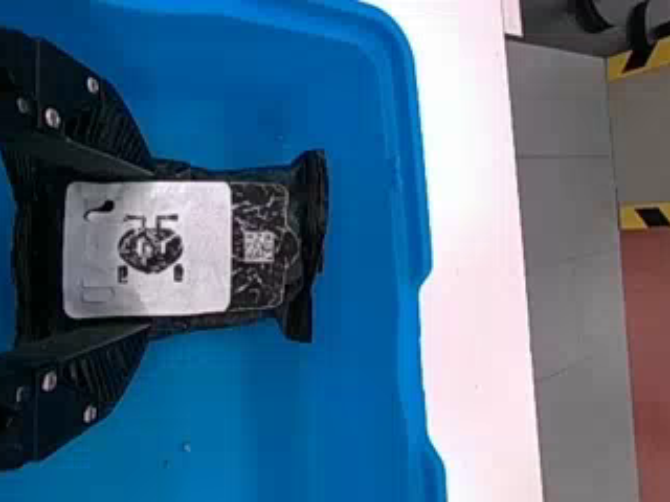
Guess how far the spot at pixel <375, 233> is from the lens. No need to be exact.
Around 21 cm.
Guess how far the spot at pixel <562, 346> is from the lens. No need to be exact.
Around 177 cm.
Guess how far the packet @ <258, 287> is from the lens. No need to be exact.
Around 20 cm.
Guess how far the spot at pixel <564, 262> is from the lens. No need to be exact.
Around 179 cm.
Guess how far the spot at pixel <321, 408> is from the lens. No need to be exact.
Around 24 cm.
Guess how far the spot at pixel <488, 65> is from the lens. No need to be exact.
Around 35 cm.
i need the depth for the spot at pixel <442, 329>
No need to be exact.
Around 32 cm.
